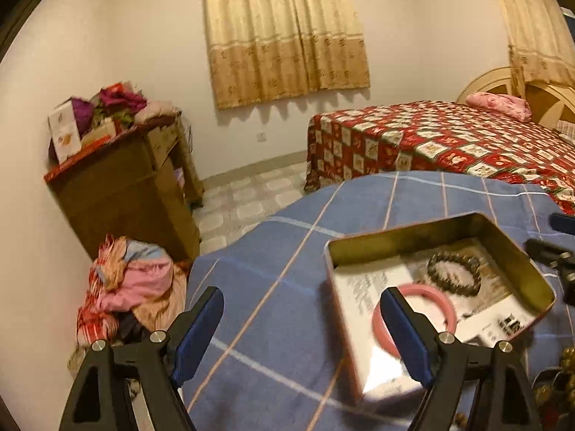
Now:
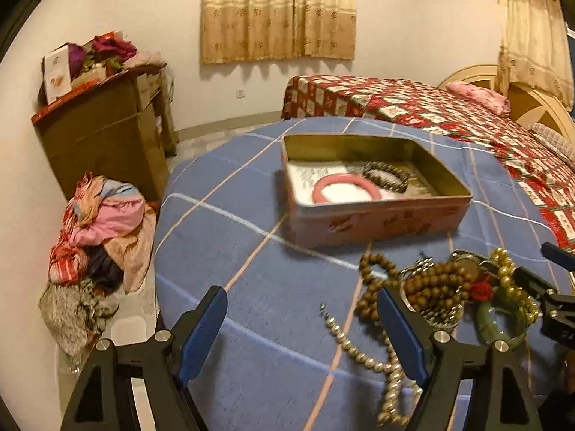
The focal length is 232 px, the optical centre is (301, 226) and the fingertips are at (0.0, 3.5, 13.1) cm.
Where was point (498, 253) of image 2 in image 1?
[569, 357]
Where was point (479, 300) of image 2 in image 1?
out of view
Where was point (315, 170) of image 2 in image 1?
[370, 278]
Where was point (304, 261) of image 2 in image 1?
out of view
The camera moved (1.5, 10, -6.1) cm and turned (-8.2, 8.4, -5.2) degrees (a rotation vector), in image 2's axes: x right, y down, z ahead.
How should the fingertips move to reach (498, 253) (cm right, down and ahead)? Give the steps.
In image 1: (569, 357)
Lens distortion: too large to triangulate
Estimated depth ≈ 17.6 cm
Right of the camera ≈ 20.8 cm
Down from the camera ≈ 2.8 cm
From the fingertips = (right, down, depth) − fingertips = (20.8, 2.8, 17.6) − (0.0, 3.5, 13.1) = (20.8, -0.7, 4.5) cm
If I closed now, would that point be between the fingertips? no
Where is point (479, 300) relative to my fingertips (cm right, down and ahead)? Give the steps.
In image 1: out of view, so can't triangulate
Estimated depth ≈ 14.4 cm
Right of the camera ≈ 15.1 cm
Down from the camera ≈ 6.2 cm
From the fingertips = (right, down, depth) − fingertips = (15.1, 6.2, 14.4) − (0.0, 3.5, 13.1) = (15.1, 2.7, 1.3) cm
If I closed now, would that point be between the fingertips? no
